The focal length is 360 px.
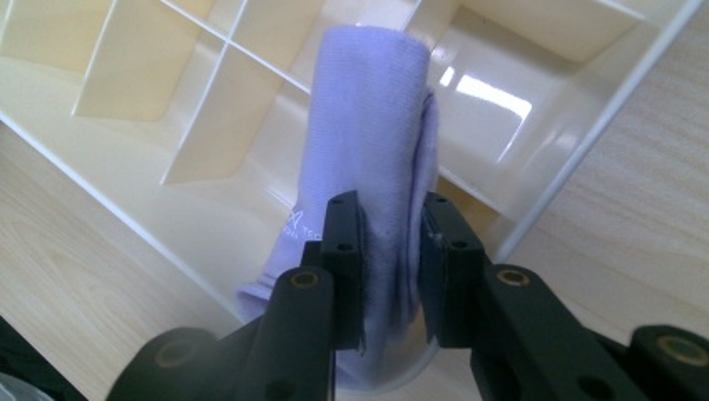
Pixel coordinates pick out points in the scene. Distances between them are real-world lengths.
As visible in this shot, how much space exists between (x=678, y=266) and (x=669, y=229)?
0.048ft

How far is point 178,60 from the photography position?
190 millimetres

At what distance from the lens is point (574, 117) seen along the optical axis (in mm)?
102

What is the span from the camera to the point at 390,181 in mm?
91

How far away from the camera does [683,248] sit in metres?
0.137

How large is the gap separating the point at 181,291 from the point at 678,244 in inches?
9.48

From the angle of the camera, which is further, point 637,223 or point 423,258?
point 637,223

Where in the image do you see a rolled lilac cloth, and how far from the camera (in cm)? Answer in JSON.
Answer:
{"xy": [368, 151], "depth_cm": 9.2}

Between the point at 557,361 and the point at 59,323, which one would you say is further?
the point at 59,323

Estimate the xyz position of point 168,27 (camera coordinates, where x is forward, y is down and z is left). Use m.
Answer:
(0.173, -0.083, 0.089)

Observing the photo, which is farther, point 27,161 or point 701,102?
point 27,161

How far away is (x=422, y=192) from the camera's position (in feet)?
0.308

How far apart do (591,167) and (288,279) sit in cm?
13.3

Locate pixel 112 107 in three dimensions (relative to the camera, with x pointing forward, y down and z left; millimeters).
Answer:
(173, -44, 116)

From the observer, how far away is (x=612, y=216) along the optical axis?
143 millimetres

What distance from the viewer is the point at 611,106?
0.248ft

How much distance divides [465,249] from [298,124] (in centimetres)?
12.6

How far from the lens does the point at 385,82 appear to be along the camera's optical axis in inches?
3.46
